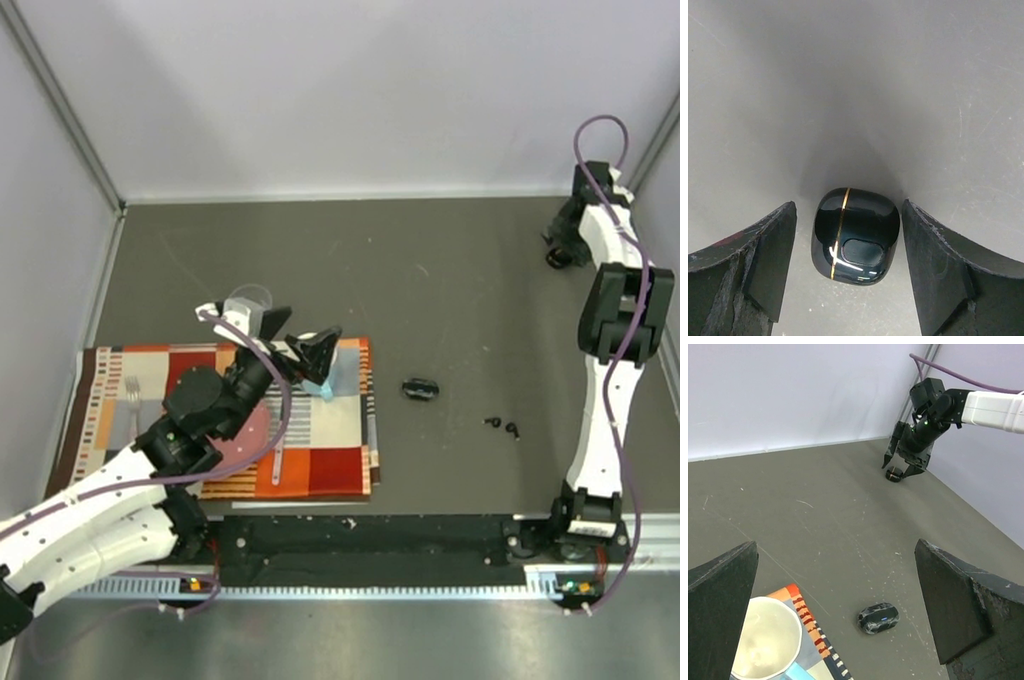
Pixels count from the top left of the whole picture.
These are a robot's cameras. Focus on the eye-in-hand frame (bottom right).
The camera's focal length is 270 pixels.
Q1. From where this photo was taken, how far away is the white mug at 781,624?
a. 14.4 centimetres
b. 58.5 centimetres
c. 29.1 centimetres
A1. c

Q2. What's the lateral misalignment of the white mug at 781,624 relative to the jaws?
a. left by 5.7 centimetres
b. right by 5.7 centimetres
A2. a

